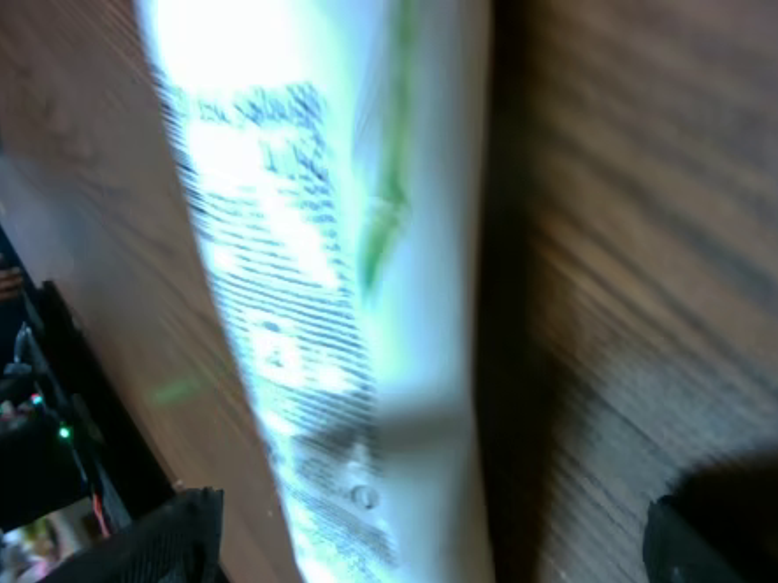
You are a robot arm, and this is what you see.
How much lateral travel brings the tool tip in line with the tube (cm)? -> left 1.4 centimeters
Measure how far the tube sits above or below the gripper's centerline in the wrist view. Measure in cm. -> up 6.7 centimeters
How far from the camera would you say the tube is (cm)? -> 7.4 centimeters
